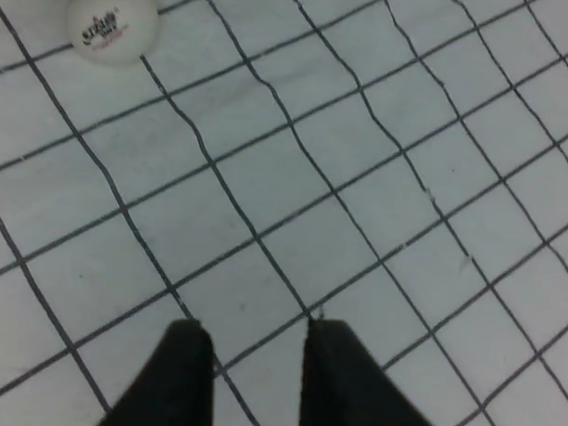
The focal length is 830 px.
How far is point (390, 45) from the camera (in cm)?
43.7
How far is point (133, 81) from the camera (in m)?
0.37
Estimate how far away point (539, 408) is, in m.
0.38
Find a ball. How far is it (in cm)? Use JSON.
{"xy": [111, 19], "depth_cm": 35.4}
